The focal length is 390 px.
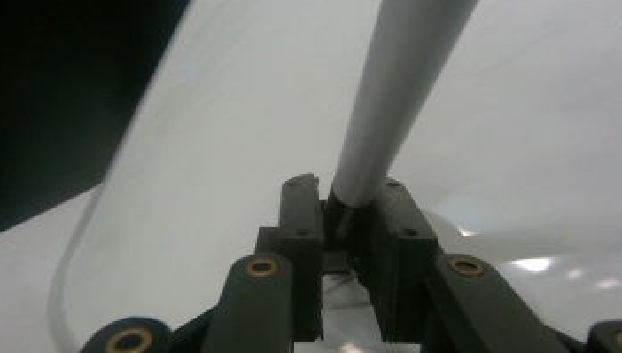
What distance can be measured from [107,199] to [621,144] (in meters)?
0.239

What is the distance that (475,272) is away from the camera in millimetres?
68

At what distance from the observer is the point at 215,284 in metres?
0.151

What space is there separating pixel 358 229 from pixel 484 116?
0.053 m

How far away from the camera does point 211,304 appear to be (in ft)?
0.484

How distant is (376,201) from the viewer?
88mm

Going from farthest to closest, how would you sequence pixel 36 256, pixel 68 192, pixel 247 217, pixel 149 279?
pixel 68 192 > pixel 36 256 > pixel 149 279 > pixel 247 217

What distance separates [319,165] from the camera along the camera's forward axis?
142mm

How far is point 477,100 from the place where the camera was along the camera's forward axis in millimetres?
115

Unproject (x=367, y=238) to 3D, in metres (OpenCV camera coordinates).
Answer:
(0.013, 0.015, 0.091)

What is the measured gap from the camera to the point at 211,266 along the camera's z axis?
15.6 centimetres

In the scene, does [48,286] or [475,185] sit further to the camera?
[48,286]

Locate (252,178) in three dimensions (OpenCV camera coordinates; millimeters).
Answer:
(-24, 1, 160)

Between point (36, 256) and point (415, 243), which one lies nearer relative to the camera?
point (415, 243)

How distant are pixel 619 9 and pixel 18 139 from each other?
1.298 feet

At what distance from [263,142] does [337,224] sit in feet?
0.263

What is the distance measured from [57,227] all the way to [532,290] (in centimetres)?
40.4

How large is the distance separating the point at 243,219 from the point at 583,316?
0.113 m

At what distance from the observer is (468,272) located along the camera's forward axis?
6.8 cm

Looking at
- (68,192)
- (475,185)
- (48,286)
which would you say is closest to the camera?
(475,185)

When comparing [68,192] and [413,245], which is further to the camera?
[68,192]

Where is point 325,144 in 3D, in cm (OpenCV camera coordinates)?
(0.5, -1.2, 14.4)

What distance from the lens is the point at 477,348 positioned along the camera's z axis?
5.2 centimetres
